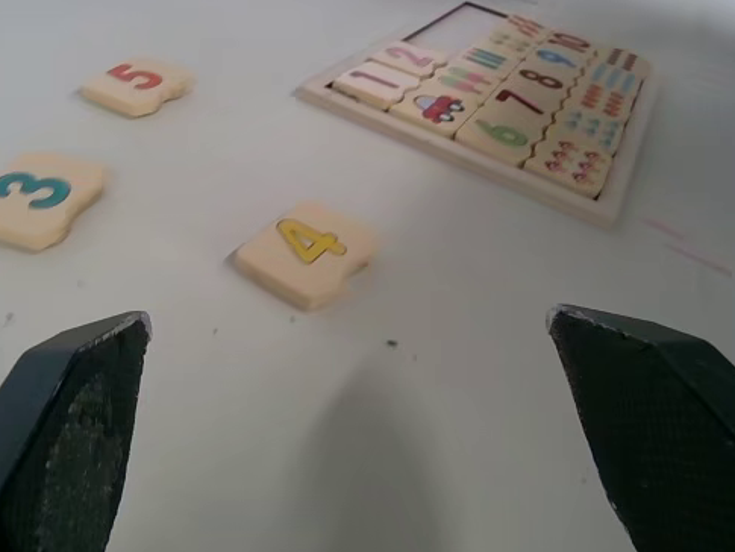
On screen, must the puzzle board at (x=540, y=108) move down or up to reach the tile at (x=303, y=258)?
down

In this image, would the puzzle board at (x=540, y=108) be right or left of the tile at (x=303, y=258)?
right

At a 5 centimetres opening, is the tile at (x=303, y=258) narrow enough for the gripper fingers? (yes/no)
Yes.

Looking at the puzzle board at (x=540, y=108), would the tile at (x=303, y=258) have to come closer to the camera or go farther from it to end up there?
farther

